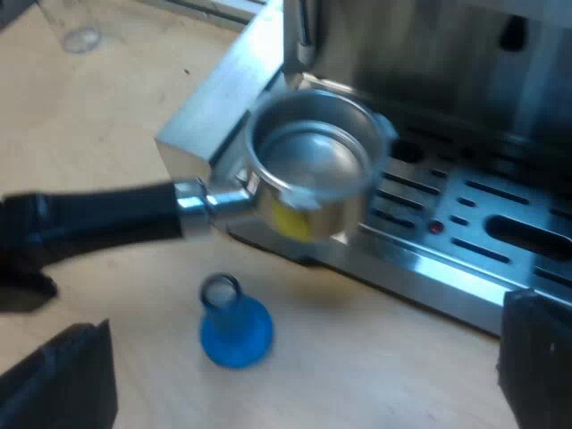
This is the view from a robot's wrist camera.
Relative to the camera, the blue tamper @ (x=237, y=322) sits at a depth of 33.6 cm.
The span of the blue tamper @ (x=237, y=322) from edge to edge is 4.6 cm.
